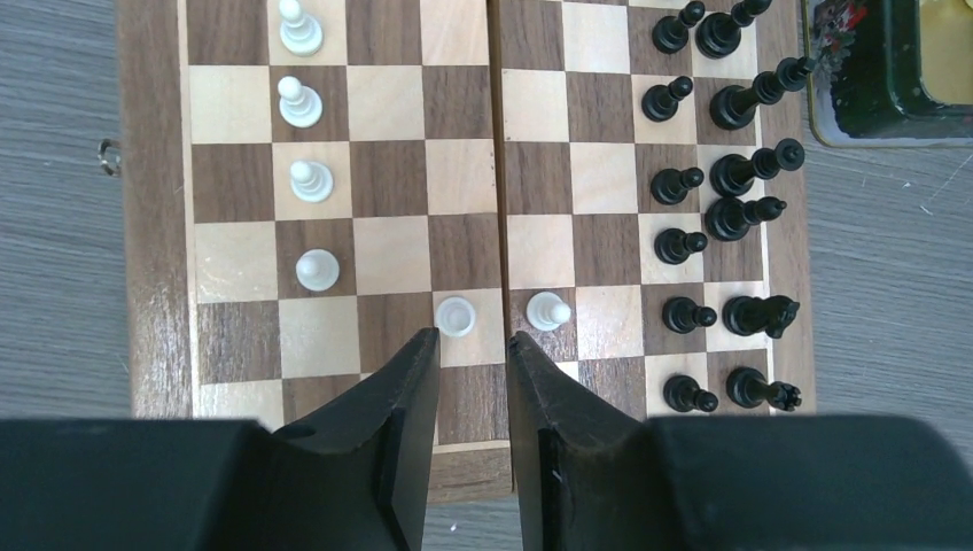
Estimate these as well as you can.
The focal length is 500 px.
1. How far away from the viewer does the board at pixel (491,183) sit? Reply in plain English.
The depth is 20.3 cm.
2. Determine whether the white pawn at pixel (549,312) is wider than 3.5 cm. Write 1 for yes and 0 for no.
0
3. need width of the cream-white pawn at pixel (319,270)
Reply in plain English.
I'd say 1.6 cm.
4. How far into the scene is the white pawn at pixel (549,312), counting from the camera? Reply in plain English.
Roughly 19.7 cm.
